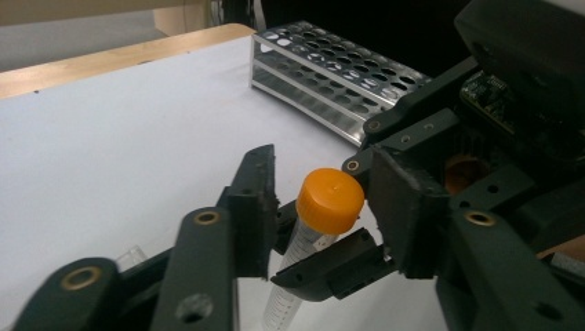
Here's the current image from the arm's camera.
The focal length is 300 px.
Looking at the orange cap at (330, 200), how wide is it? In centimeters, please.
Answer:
Best guess: 2.0 cm.
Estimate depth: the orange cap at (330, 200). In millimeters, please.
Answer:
The orange cap at (330, 200) sits about 97 mm away.
